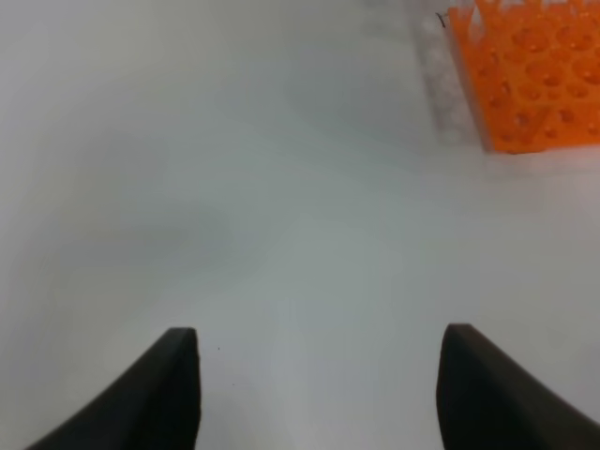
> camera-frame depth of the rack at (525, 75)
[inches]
The rack at (525, 75) sits about 17.1 in away.
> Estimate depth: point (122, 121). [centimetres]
Roughly 45.8 cm.
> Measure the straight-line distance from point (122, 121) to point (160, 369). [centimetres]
They're about 39.4 cm apart.
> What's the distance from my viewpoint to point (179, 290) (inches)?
It's about 15.2 in away.
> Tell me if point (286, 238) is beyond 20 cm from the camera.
Yes
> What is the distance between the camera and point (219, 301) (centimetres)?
That's 38.2 cm.
